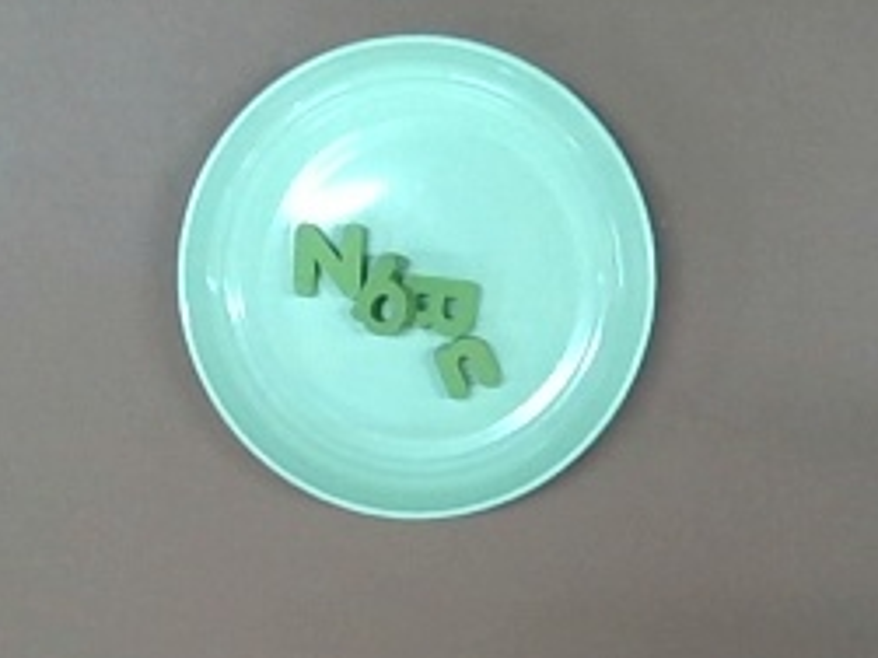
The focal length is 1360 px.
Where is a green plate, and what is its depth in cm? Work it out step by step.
Position in the image: (442, 152)
Edges: (416, 36), (416, 516)
Span in the image = 516 - 36 = 480 px
True span: about 19.9 cm
Depth = focal length * true span / span in the image = 1360 * 19.9 / 480 = 56.4 cm
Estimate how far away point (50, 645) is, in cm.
62.8
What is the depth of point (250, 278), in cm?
58.3
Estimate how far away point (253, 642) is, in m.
0.624
